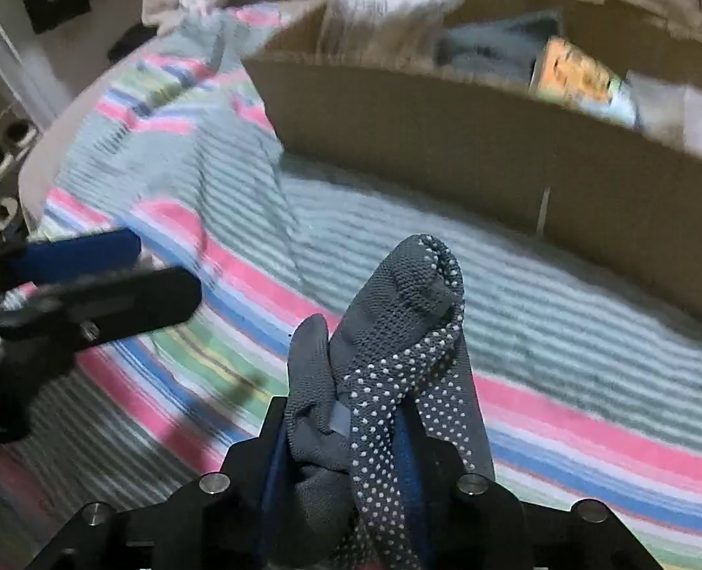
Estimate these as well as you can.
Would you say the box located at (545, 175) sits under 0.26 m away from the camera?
yep
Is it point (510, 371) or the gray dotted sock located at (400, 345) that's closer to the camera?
the gray dotted sock located at (400, 345)
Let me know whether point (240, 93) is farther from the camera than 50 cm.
nope
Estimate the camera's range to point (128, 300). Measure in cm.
10.0 cm
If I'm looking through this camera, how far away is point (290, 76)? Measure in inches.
6.1 in
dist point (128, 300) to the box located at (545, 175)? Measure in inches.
5.3 in
